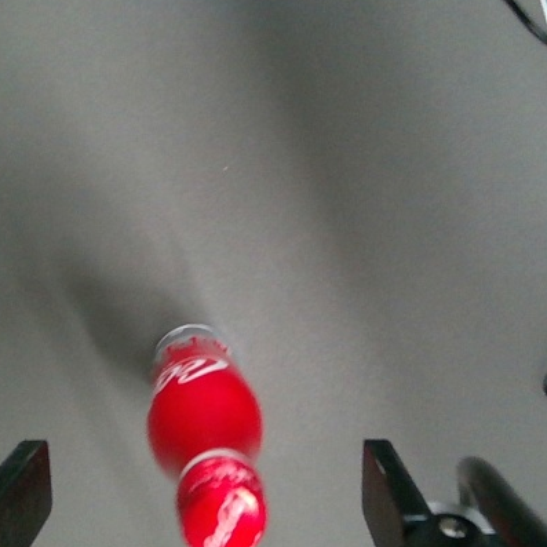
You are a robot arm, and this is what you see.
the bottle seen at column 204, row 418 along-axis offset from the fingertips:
41 mm
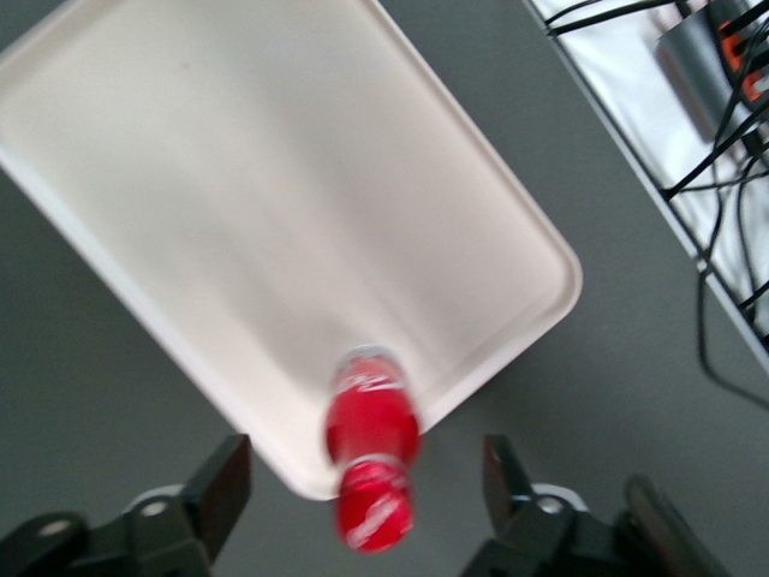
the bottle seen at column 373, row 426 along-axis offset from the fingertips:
69 mm
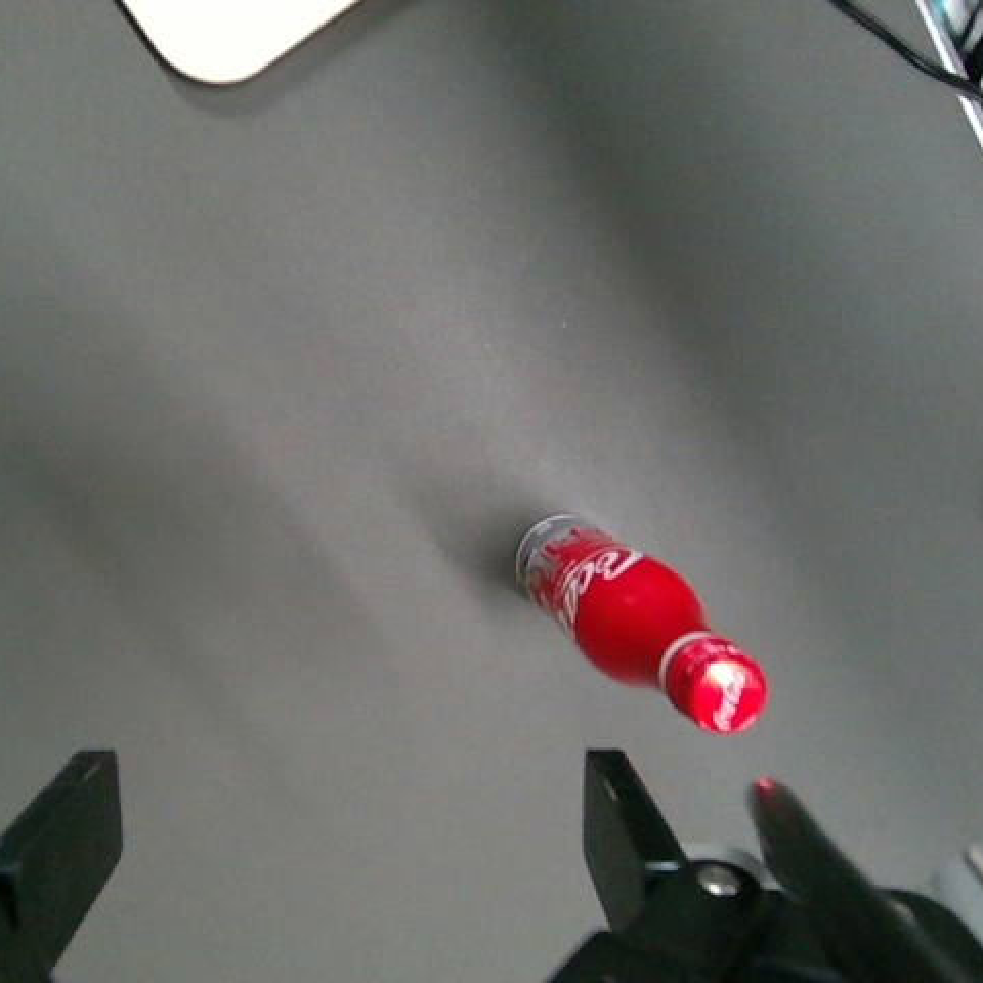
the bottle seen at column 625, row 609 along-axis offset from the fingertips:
136 mm
